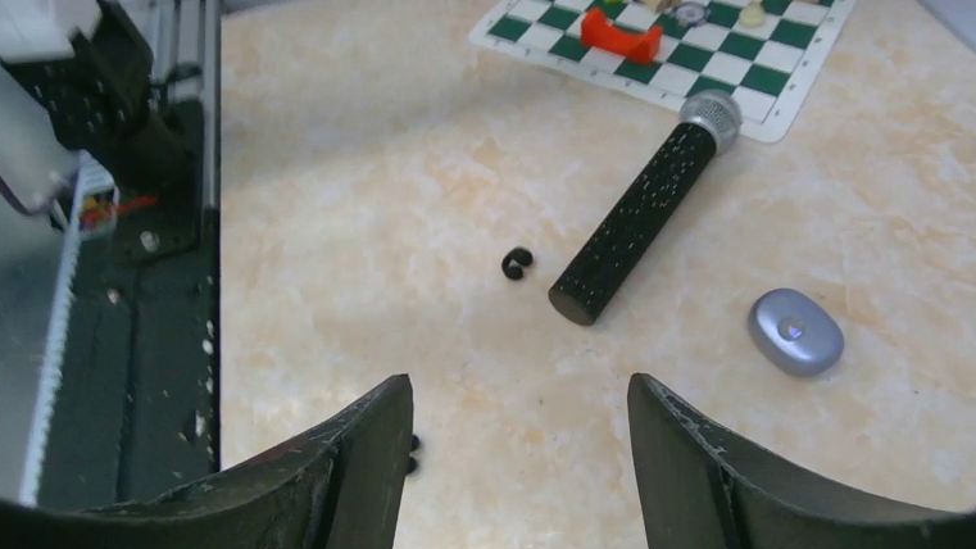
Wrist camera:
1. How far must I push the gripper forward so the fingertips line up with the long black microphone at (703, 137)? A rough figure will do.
30 centimeters
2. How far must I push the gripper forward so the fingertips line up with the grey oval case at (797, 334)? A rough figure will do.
14 centimeters
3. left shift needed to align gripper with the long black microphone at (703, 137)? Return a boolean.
False
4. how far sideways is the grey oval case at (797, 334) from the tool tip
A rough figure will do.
17 centimeters to the right
